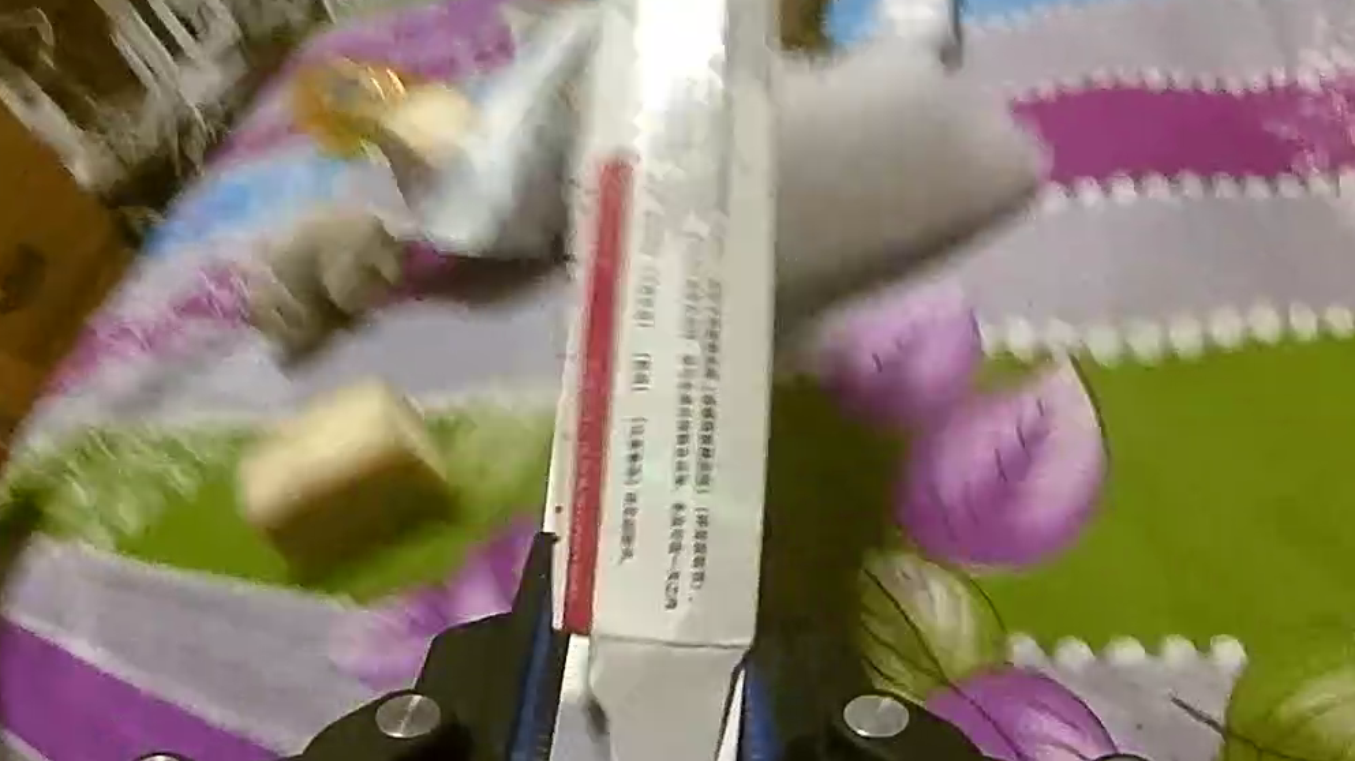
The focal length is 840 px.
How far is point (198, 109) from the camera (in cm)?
119.0
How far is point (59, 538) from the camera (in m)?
0.29
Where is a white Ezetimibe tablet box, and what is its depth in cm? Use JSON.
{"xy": [654, 505], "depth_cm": 9.8}
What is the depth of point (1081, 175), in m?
0.19
